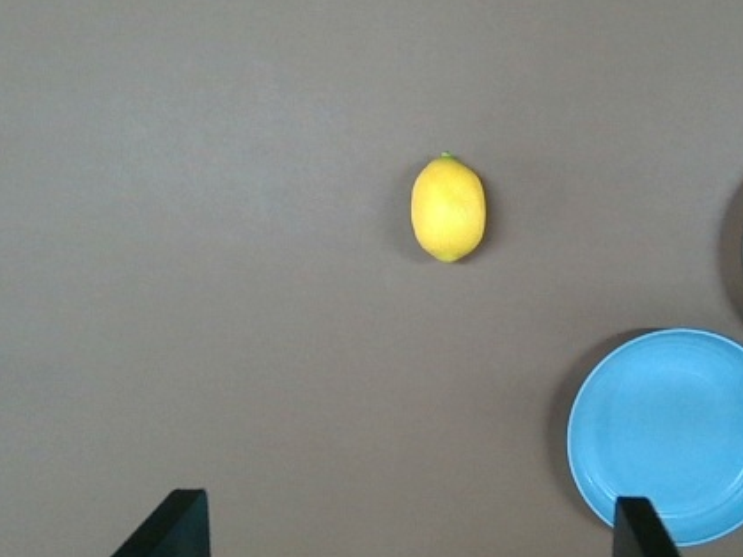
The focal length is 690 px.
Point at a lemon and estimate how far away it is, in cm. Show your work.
Pixel: (447, 199)
Opposite edges: (448, 153), (448, 261)
Span in the image = 261 - 153 = 108 px
Actual span ≈ 9.1 cm
Depth = focal length * actual span / span in the image = 690 * 9.1 / 108 = 58.1 cm
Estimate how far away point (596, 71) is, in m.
0.613
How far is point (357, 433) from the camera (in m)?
0.636
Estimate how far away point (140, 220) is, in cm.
62.4
